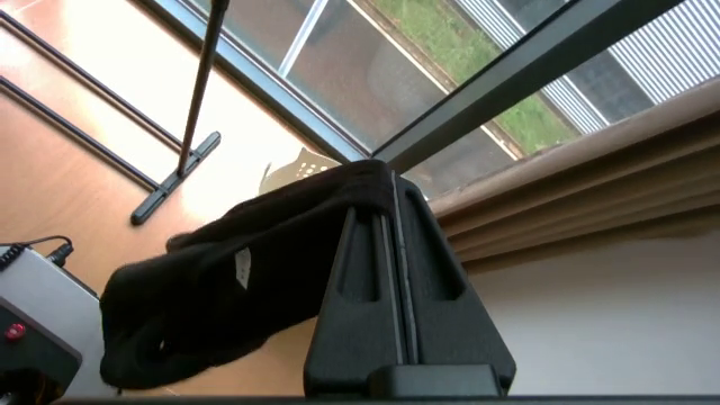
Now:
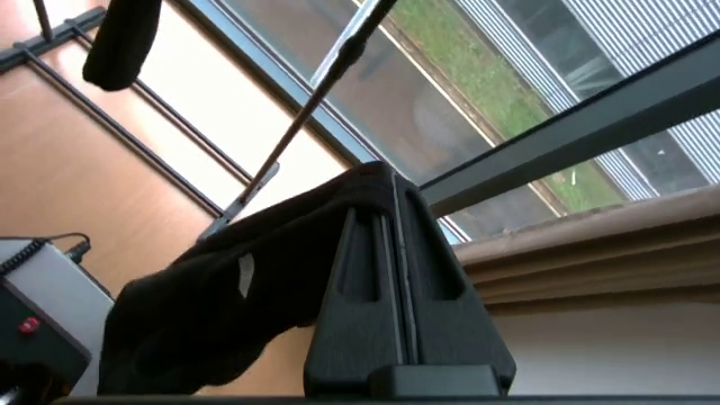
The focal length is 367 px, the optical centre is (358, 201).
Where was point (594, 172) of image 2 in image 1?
[549, 112]
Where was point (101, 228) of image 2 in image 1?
[22, 208]
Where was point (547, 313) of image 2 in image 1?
[510, 267]
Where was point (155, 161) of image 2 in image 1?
[81, 135]
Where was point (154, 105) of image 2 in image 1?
[77, 75]
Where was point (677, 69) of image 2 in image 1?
out of view
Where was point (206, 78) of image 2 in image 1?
[135, 45]
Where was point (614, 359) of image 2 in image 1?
[574, 305]
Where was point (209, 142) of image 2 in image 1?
[142, 113]
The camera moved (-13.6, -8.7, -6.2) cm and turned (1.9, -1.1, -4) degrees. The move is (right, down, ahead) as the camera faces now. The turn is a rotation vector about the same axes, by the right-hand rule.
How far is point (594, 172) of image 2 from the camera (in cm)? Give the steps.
Match in image 1: (549, 112)
Lens distortion: small
With the camera's turn undone = (549, 112) rotated by (-1.9, 1.1, 4) degrees = (562, 138)
Parallax in y = 138 − 172 = -34 px
Pixels from centre = 138 − 201 = -63 px
Depth = (focal length × move down − pixels from centre × move ahead) / parallax = (367 × (-8.7) − (-63) × (-6.2)) / (-34) = (-3192.9 − 390.6) / (-34) = -3583.5 / (-34) = 105.4 cm
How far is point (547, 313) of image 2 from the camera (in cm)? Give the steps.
Match in image 1: (510, 267)
Lens distortion: small
With the camera's turn undone = (510, 267) rotated by (-1.9, 1.1, 4) degrees = (514, 291)
Parallax in x = 514 − 547 = -33 px
Pixels from centre = 514 − 358 = 156 px
Depth = (focal length × move right − pixels from centre × move ahead) / parallax = (367 × (-13.6) − 156 × (-6.2)) / (-33) = (-4991.2 − (-967.2)) / (-33) = -4024 / (-33) = 121.9 cm
